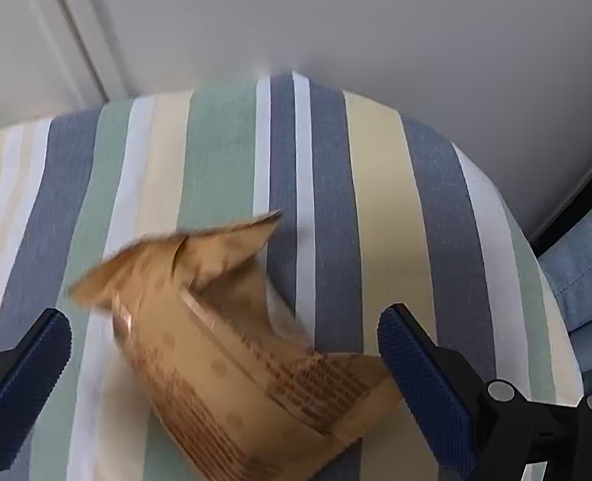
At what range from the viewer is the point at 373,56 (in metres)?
0.199

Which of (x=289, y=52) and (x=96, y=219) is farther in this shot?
(x=289, y=52)

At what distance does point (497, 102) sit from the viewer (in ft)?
0.796

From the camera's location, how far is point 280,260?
0.525ft

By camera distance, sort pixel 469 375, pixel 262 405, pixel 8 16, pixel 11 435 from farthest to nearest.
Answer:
pixel 8 16 → pixel 262 405 → pixel 469 375 → pixel 11 435

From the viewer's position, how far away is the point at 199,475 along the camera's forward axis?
4.29 inches

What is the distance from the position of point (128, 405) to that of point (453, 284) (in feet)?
0.453

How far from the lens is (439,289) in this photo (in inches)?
6.17

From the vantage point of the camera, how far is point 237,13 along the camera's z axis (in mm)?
165

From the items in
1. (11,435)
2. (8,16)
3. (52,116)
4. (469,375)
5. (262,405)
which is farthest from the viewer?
(52,116)

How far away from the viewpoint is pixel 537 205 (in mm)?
381

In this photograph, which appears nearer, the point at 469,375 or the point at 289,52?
the point at 469,375

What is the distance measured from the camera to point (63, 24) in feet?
0.483

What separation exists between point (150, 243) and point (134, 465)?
85 mm

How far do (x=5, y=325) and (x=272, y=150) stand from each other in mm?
150

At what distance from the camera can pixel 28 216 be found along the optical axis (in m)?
0.163

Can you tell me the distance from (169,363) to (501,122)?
0.276m

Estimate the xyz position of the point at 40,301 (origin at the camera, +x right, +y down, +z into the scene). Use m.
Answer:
(-0.110, 0.030, 0.145)

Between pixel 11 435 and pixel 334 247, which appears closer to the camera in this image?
pixel 11 435

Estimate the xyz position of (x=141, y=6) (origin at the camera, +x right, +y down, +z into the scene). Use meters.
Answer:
(-0.069, -0.110, 0.151)

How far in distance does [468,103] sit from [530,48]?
60 mm

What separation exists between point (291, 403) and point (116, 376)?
0.072 metres

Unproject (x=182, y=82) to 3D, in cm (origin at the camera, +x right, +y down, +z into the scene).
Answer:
(-6.0, -8.6, 19.6)
